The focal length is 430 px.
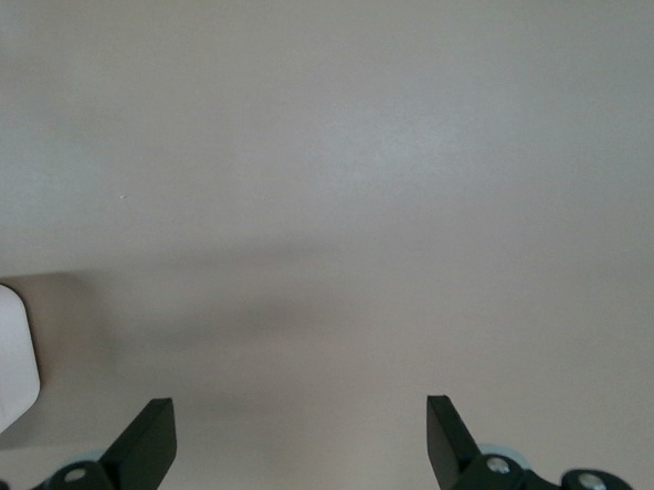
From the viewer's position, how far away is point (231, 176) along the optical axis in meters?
0.59

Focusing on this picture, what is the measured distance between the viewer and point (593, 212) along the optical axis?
1.958ft

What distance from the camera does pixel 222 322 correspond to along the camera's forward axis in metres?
0.62

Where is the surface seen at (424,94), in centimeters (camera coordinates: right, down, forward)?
(13.1, -20.3, 57.6)

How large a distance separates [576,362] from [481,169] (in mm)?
323

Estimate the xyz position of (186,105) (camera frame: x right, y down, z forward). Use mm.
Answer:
(-190, -188, 577)

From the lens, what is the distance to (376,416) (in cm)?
63.7

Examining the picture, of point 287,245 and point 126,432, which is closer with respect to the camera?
point 126,432

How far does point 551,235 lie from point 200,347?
20.82 inches

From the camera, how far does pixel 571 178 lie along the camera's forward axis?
1.938ft

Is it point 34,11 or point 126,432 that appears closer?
point 126,432

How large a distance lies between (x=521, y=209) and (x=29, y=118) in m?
0.69

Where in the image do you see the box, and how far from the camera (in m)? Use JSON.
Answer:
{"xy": [1, 358], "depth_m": 0.535}

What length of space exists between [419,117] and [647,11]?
0.33 m

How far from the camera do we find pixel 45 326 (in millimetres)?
617

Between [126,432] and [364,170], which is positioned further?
[364,170]

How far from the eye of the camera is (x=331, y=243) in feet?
1.97

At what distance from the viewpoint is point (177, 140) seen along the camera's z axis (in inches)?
22.94
